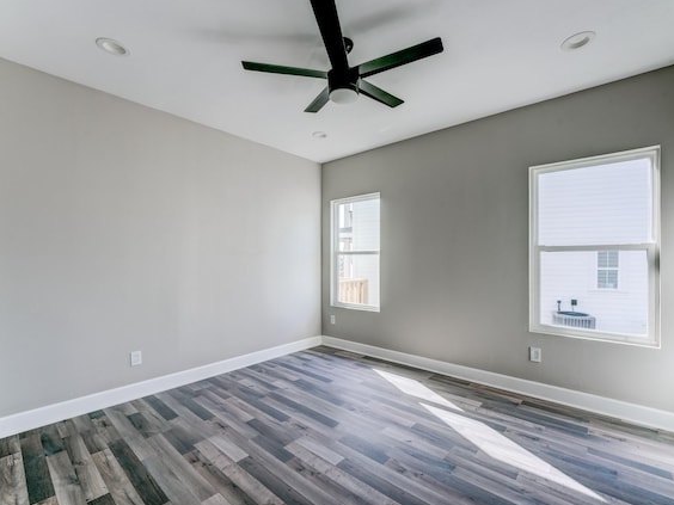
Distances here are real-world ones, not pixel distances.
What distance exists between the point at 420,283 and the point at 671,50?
2.84 m

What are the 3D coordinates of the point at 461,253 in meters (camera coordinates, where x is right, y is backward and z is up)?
(1.37, -3.55, -0.01)

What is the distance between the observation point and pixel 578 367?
2.79m

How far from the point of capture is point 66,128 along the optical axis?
289 cm

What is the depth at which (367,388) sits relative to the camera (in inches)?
131

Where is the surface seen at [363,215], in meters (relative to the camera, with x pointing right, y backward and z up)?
(0.39, -4.66, 0.52)

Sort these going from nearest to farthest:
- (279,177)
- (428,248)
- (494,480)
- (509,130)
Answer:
(494,480) → (509,130) → (428,248) → (279,177)

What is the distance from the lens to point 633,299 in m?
2.59

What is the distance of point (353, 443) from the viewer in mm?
2364

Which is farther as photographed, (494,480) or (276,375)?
(276,375)

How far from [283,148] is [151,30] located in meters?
2.29

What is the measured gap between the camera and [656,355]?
2.45m

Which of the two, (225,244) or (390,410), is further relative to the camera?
(225,244)

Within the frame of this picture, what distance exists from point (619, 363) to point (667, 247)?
99 cm

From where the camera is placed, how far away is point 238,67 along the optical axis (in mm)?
2614

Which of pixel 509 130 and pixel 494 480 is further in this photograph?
pixel 509 130

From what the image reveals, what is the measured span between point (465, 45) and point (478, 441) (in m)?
2.81

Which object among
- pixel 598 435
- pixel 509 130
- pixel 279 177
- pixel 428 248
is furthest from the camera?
pixel 279 177

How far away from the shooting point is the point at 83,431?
2.61 m

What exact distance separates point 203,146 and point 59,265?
5.82 ft

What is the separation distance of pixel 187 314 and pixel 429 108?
328 centimetres

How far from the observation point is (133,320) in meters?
3.23

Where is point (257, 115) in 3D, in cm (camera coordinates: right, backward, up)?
(-81, -345, 141)
